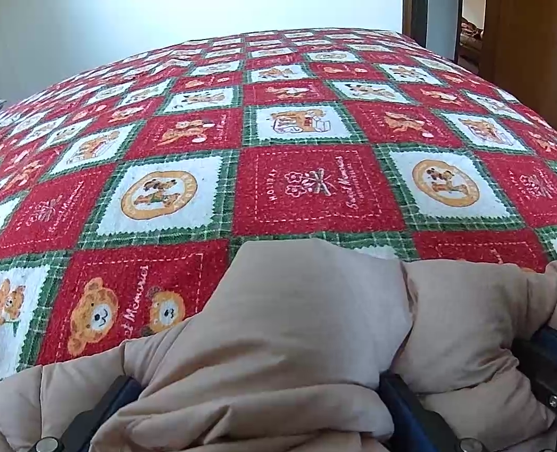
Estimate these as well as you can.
### For the log: distance between pixel (203, 48) and pixel (380, 173)?
(A) 44.8 centimeters
(B) 28.5 centimeters
(C) 70.5 centimeters
C

### Pixel (12, 138) or pixel (497, 285): which one is nearer the camera?
(A) pixel (497, 285)
(B) pixel (12, 138)
A

### is pixel (203, 48) further away than 110 centimeters from cam
(A) Yes
(B) No
B

